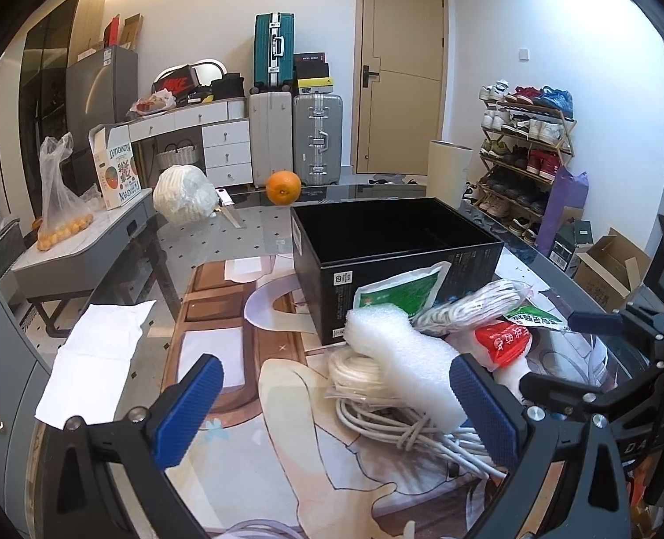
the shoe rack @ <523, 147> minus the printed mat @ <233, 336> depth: 109.3 cm
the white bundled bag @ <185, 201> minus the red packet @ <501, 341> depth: 22.2 cm
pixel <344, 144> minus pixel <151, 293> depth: 201.4 cm
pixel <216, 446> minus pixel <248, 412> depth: -2.5 cm
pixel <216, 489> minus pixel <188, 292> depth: -15.6 cm
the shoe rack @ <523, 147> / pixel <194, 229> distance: 188.3 cm
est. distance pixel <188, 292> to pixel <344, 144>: 233.9 cm
